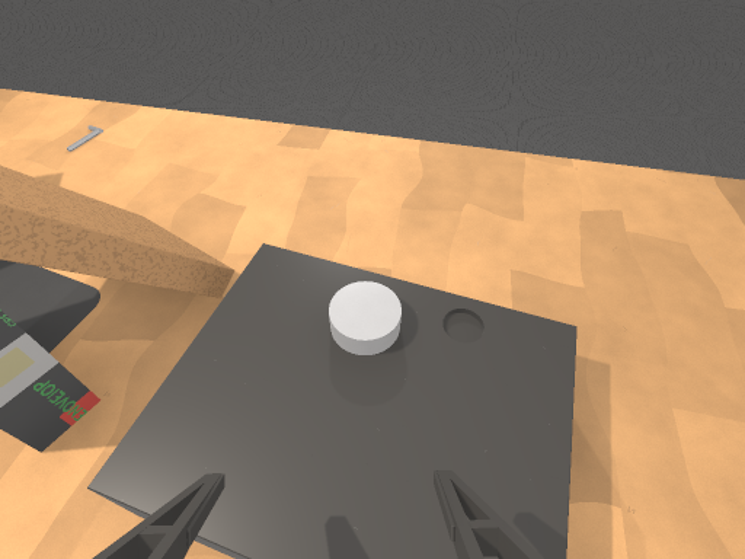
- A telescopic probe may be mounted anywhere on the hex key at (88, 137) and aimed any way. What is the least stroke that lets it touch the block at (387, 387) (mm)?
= 280
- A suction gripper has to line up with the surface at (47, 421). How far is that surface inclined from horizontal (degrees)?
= 90
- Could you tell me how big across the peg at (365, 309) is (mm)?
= 36
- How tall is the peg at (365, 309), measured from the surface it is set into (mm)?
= 14
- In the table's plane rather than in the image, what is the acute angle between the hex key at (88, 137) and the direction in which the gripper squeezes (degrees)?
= 65
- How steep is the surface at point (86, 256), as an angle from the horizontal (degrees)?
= 90
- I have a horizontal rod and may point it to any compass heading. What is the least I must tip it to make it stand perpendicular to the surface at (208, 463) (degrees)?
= 90
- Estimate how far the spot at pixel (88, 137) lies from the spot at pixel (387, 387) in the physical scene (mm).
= 409
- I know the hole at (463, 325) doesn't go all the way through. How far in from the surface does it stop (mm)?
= 4
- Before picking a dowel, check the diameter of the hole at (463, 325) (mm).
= 22
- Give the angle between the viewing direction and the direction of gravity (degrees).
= 40
